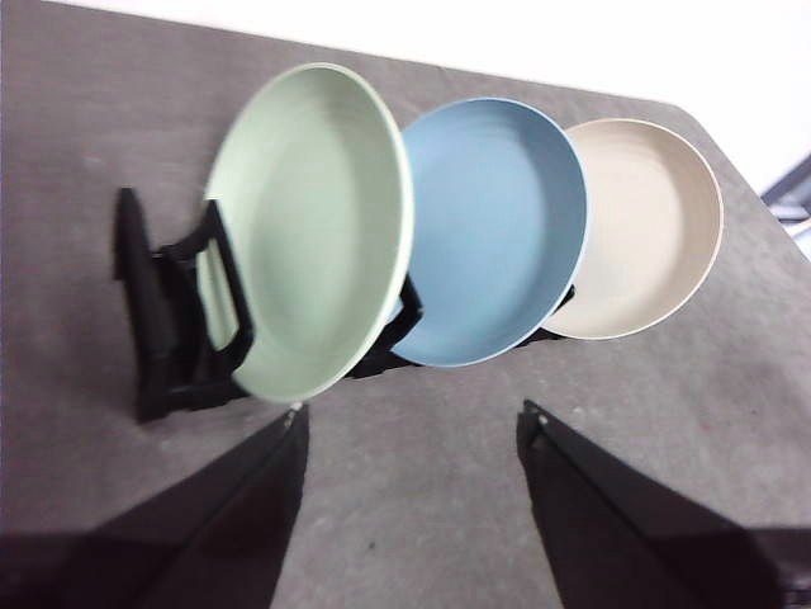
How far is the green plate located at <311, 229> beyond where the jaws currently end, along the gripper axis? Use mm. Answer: 254 mm.
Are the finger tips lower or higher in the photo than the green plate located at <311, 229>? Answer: Lower.
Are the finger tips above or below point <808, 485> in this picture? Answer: Above.
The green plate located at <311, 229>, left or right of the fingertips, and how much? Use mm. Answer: Left 68 mm.
